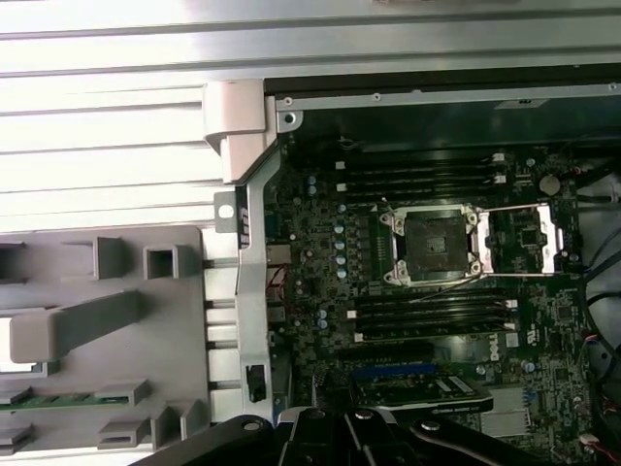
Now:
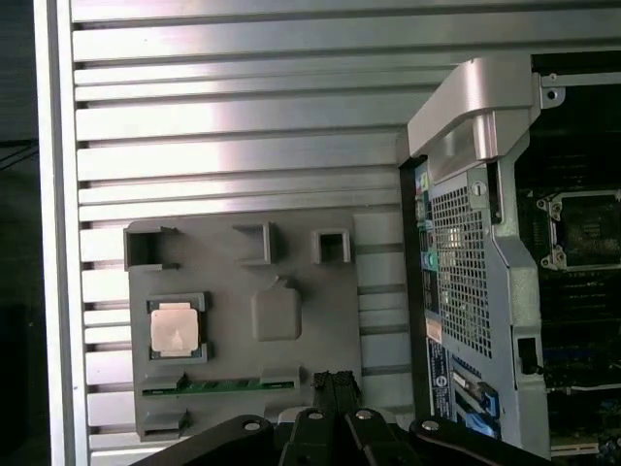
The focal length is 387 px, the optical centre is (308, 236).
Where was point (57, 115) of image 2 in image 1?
out of view
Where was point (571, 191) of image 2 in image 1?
[416, 206]
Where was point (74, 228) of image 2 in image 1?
out of view
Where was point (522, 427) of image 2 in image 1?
hidden
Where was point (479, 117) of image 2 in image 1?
[222, 141]
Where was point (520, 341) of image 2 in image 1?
[248, 368]
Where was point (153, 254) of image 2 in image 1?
[3, 269]
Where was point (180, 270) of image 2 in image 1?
[27, 284]
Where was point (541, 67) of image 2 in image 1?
[276, 91]
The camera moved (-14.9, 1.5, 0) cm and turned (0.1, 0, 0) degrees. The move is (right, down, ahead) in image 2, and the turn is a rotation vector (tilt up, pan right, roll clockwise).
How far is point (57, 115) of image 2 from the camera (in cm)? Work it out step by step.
Same point in image 1: out of view, so can't triangulate
Depth ≈ 38.1 cm
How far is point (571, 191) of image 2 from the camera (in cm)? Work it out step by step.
Same point in image 1: (416, 206)
Lens distortion: small
With the camera's turn undone = (416, 206) rotated by (-0.1, 0, 0) degrees = (416, 207)
Parallax in x = 416 − 571 = -155 px
Pixels from centre = 416 − 308 = 108 px
Depth = (focal length × move right − pixels from centre × move ahead) ÷ parallax = (387 × (-14.9) − 108 × 0) ÷ (-155) = (-5766.3 − 0) ÷ (-155) = -5766.3 ÷ (-155) = 37.2 cm
